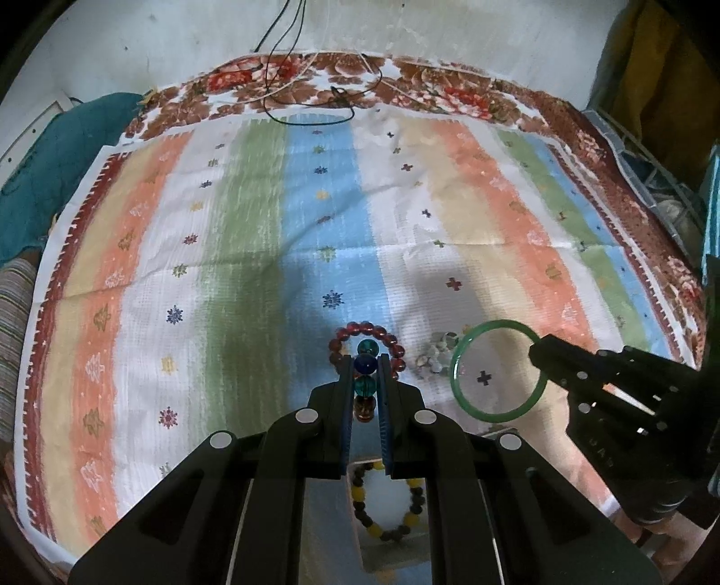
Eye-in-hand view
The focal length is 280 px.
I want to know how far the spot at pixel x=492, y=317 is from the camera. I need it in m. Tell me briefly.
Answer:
The spot at pixel x=492, y=317 has a depth from the camera of 0.301 meters.
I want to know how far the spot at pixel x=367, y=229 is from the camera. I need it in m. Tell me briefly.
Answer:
The spot at pixel x=367, y=229 has a depth from the camera of 0.344 meters.
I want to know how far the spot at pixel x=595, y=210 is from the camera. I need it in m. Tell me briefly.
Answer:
The spot at pixel x=595, y=210 has a depth from the camera of 0.493 meters.
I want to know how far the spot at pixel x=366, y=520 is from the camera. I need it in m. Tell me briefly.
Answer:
The spot at pixel x=366, y=520 has a depth from the camera of 0.186 meters.
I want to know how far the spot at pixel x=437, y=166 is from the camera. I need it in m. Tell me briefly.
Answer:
The spot at pixel x=437, y=166 has a depth from the camera of 0.439 meters.
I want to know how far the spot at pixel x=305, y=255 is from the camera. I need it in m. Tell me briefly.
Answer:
The spot at pixel x=305, y=255 has a depth from the camera of 0.317 meters.
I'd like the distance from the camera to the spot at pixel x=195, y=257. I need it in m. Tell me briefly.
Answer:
The camera sees the spot at pixel x=195, y=257 at a depth of 0.298 meters.
